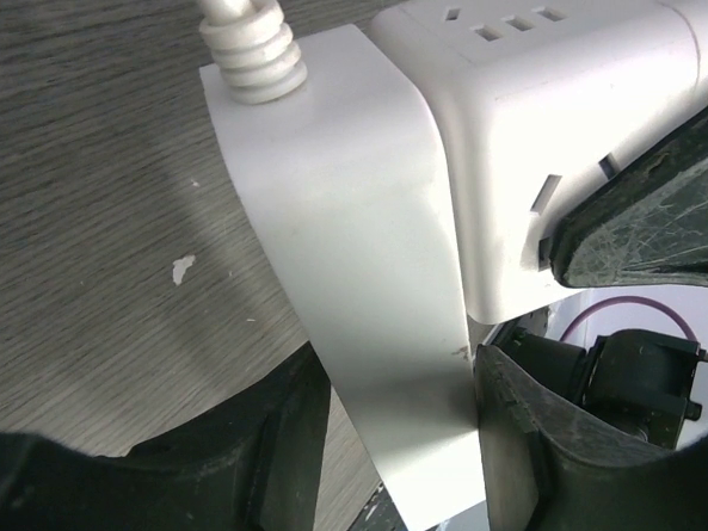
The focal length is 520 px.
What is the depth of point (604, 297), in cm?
48.7
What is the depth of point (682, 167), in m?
0.087
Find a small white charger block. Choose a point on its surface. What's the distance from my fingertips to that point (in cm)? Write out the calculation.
Where the fingertips would meet: pixel (400, 351), depth ≈ 14.9 cm
Small white charger block: pixel (333, 152), depth ≈ 7.4 cm
Forward = object depth - fingertip depth = 7.4 - 14.9 = -7.5 cm
Right of the fingertips ≈ -0.8 cm
Down from the fingertips ≈ -3.8 cm
Total distance = √(forward² + right² + down²) = √((-7.5)² + (-0.8)² + (-3.8)²) = 8.4 cm
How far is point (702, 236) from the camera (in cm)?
10.0
